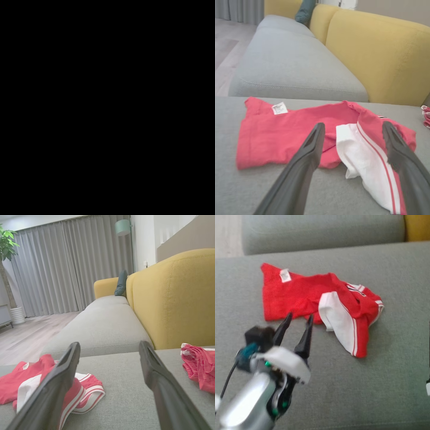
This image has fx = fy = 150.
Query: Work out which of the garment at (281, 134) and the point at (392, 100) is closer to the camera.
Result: garment at (281, 134)
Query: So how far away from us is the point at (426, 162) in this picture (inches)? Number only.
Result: 11.1
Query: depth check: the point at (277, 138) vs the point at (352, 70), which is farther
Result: point at (352, 70)
